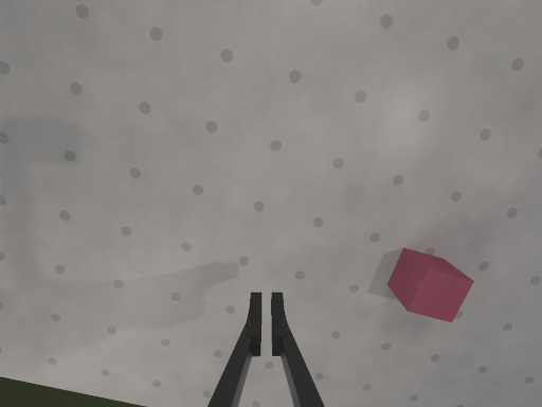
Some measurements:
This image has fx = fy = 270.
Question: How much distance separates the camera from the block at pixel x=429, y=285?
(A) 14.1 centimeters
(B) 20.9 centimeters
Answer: B

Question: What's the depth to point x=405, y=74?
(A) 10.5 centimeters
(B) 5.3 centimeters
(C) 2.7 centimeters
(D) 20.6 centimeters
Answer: D

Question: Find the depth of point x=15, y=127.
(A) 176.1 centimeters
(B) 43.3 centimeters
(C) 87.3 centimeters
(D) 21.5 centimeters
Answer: D

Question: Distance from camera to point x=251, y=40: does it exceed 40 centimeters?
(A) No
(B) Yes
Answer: A

